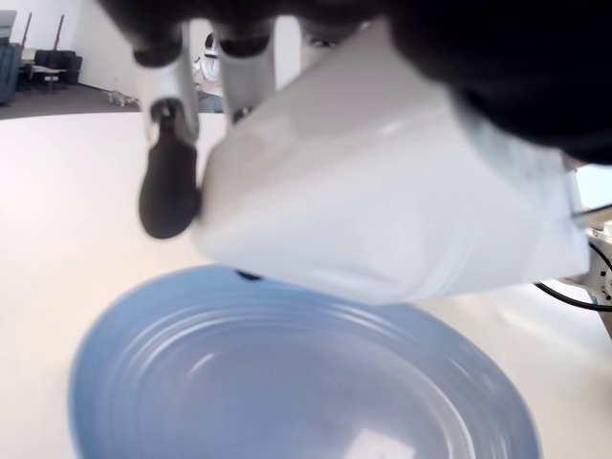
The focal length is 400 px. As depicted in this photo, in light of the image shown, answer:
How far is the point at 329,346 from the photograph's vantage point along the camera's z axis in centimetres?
17.8

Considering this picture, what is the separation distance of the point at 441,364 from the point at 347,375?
0.146 ft

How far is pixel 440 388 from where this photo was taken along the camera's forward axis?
159 millimetres

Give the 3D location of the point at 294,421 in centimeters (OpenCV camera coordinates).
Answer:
(-0.4, 7.1, 13.6)

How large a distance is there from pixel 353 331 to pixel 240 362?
2.36 inches

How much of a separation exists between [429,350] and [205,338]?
0.102 m

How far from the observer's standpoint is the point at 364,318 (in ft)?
0.638

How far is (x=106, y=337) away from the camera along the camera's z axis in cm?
13.0

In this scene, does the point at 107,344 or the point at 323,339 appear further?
the point at 323,339

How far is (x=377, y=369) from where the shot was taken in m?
0.170

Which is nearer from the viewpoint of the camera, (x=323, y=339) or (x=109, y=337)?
(x=109, y=337)

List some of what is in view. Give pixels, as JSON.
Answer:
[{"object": "charger", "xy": [382, 191]}]

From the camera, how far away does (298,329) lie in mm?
182

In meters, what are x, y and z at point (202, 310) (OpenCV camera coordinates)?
(-0.045, 0.034, 0.170)

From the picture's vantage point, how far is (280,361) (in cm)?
16.3

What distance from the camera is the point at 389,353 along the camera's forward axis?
178mm

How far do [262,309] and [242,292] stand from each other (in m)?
0.012
